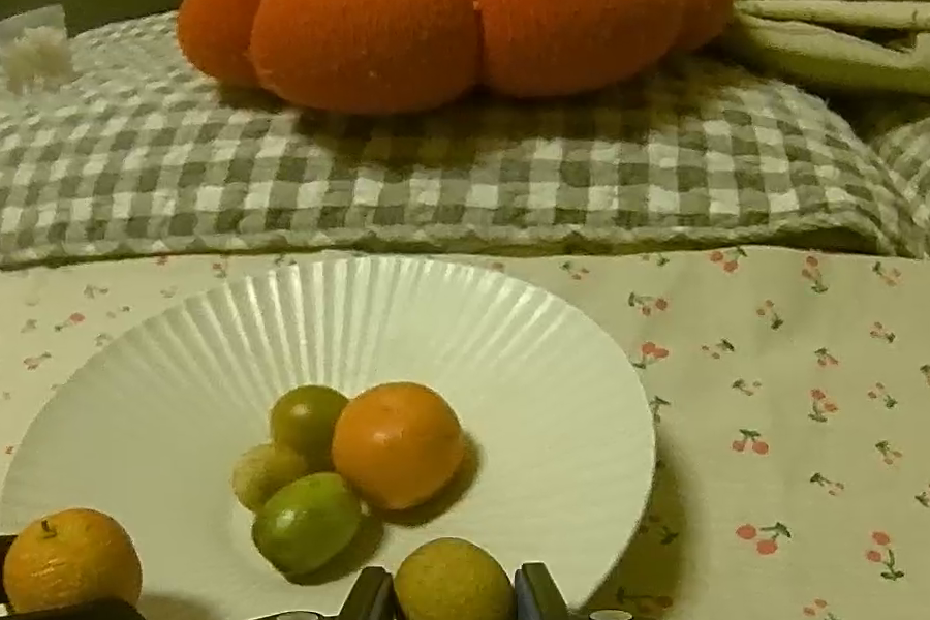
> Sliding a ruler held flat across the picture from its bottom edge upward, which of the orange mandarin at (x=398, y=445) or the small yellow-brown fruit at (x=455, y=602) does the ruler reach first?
the small yellow-brown fruit
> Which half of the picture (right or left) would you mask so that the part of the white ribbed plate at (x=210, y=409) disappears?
left
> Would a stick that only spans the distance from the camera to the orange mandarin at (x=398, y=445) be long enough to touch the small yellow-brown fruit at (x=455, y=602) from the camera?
yes
